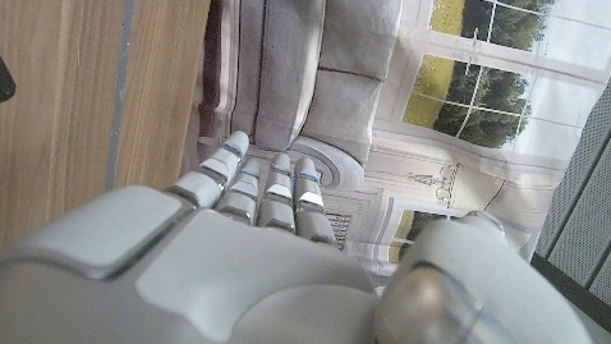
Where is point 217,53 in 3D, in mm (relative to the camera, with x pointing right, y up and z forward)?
(-179, 230, 606)

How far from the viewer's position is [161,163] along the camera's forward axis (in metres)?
0.54

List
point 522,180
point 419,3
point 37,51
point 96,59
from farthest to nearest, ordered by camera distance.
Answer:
1. point 522,180
2. point 419,3
3. point 96,59
4. point 37,51

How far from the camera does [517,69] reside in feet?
1.83

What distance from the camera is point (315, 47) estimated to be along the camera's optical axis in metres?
0.61

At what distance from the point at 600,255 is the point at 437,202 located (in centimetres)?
100.5

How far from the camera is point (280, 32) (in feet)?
1.96

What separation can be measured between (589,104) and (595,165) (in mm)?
896

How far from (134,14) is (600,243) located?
1.68 metres

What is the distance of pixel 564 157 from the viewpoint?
0.63m

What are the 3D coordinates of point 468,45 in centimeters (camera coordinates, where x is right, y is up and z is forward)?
(33.6, 24.0, 54.7)

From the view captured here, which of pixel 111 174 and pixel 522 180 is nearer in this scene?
pixel 111 174

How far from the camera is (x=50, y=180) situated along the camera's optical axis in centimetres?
29.3

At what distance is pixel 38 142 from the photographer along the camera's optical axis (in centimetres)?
26.8

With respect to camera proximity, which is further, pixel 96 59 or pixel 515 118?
pixel 515 118

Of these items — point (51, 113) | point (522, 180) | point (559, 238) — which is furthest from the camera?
point (559, 238)

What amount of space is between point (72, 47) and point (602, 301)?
5.632ft

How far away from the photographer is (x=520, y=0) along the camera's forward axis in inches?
21.07

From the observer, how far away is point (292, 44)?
0.60 metres

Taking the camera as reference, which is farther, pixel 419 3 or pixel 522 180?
pixel 522 180

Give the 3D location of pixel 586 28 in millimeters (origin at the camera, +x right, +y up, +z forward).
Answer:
(596, 281, 541)

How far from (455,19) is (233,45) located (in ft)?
1.50

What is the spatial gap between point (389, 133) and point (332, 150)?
140 mm
